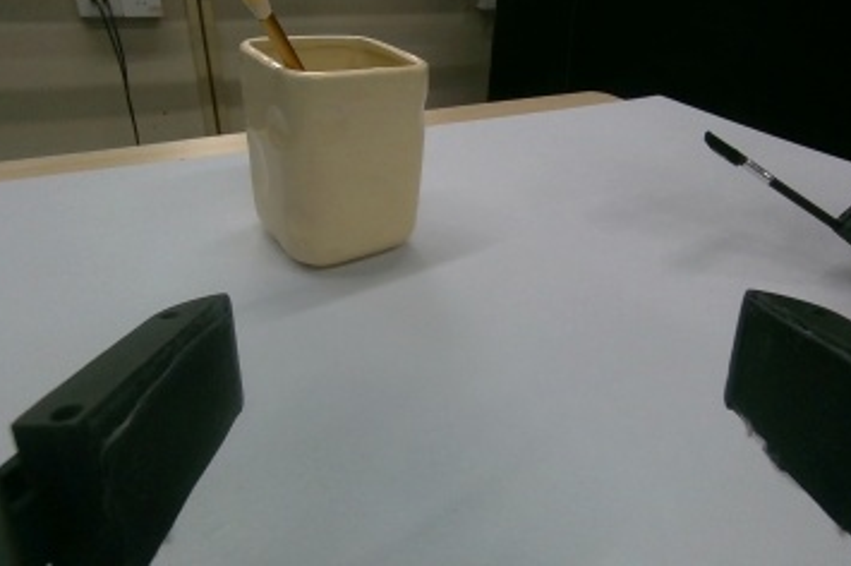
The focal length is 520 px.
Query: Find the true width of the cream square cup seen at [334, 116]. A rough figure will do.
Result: 4 inches.
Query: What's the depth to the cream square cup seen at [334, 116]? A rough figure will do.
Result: 10 inches.
